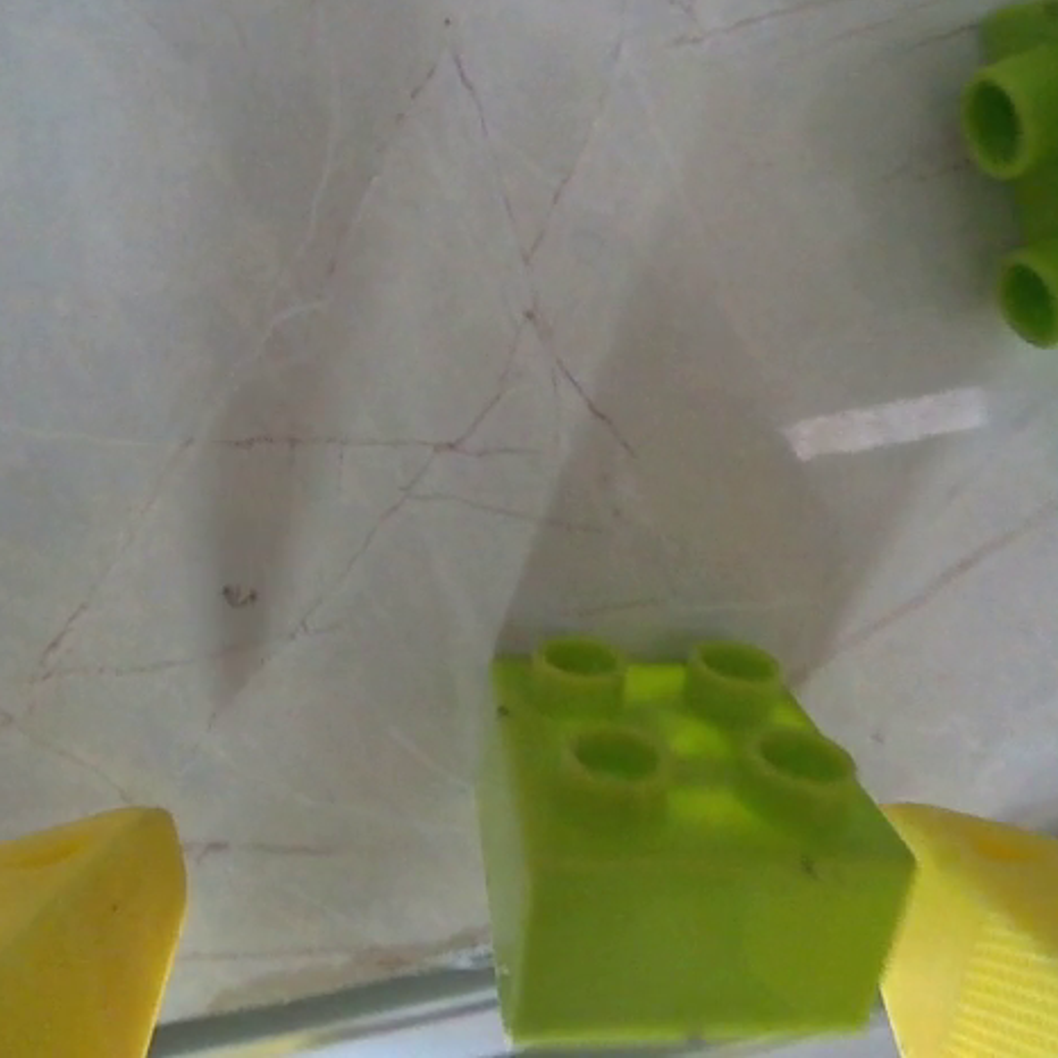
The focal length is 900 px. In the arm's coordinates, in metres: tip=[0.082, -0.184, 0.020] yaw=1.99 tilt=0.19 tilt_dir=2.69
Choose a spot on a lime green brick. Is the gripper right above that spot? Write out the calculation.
Lime green brick: pixel (689, 868)
Spot straight below the gripper: (518, 853)
Offset right in the image ≈ 0.009 m
Offset up in the image ≈ 0.016 m
Image right, in the arm's axes = (cos(yaw), sin(yaw)) = (cos(1.99), sin(1.99)) = (-0.407, 0.913)
Image up, in the arm's axes = (-sin(yaw), cos(yaw)) = (-0.913, -0.407)
Move = offset right × image right + offset up × image up = 0.009 × (-0.407, 0.913) + 0.016 × (-0.913, -0.407) = (-0.018, 0.002) m
Target = tip + move = (0.082, -0.184) + (-0.018, 0.002) = (0.064, -0.182) m
Length of the move = √((-0.018)² + 0.002²) = 0.018 m
Lined up (within 0.02 m)? 0.018 < 0.02, so yes
